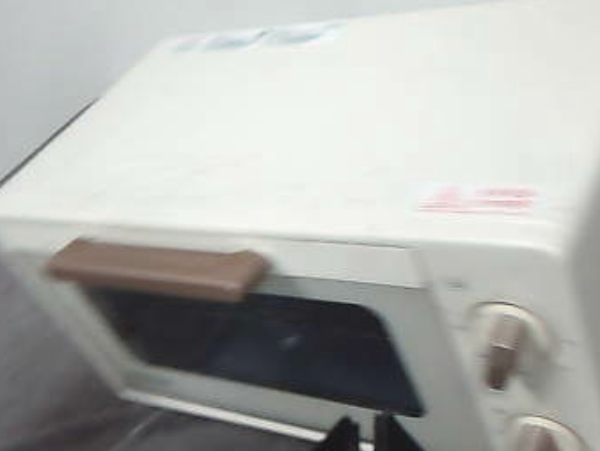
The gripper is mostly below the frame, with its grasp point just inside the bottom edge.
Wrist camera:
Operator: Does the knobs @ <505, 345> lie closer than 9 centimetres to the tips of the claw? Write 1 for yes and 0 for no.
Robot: 0
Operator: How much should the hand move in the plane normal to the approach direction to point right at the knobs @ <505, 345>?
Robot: 5.6 centimetres right / 7.8 centimetres down
